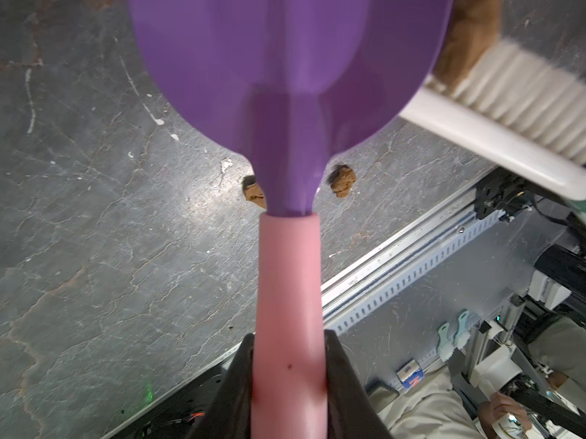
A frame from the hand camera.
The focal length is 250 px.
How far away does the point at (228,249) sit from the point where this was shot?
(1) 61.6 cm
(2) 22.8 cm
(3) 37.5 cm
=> (2) 22.8 cm
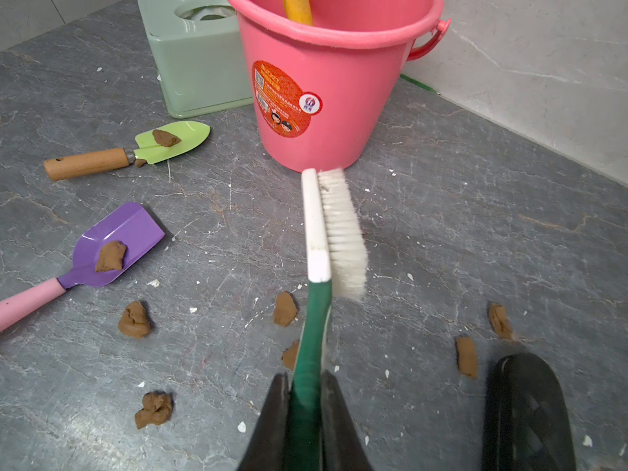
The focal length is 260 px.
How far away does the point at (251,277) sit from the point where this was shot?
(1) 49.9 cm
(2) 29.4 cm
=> (2) 29.4 cm
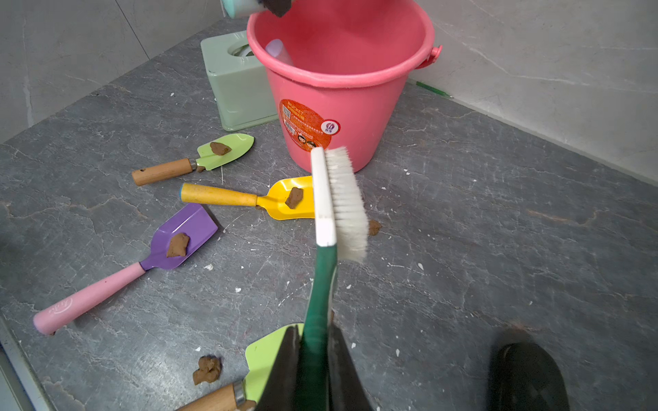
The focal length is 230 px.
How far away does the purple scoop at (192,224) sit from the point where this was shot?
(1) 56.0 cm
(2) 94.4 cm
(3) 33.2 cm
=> (3) 33.2 cm
